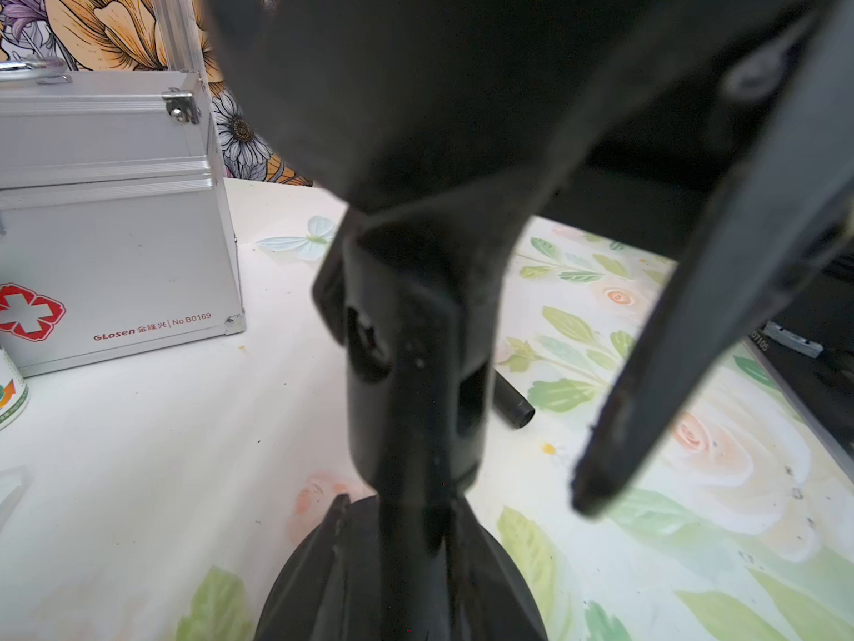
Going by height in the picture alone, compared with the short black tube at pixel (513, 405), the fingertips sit lower.
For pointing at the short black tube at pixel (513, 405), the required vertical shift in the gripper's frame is down.
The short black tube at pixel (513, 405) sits 16.2 cm from the gripper's fingertips.
